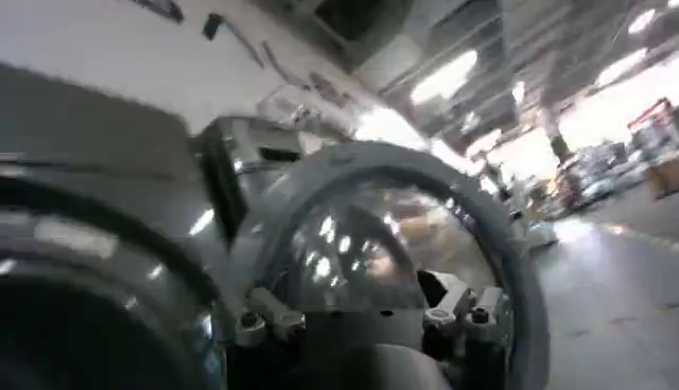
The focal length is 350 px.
the spot at (86,91) depth from viewpoint: 51.2 centimeters
